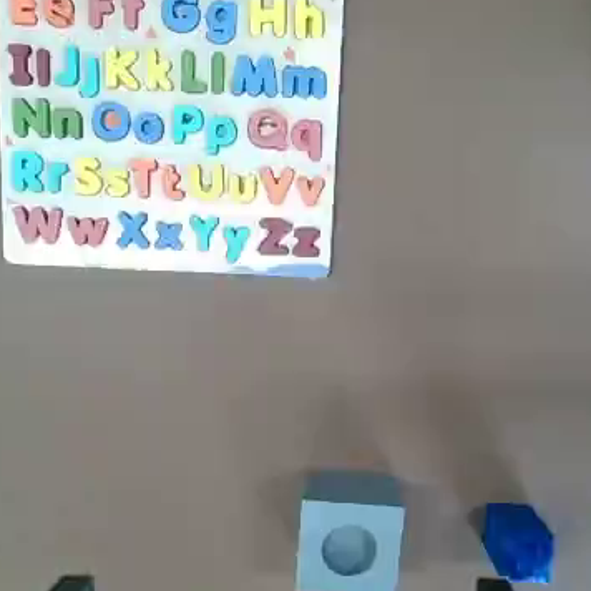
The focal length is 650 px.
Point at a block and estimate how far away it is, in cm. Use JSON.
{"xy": [351, 548], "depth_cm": 58.3}
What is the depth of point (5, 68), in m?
0.560
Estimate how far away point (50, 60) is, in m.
0.558
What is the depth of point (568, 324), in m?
0.606
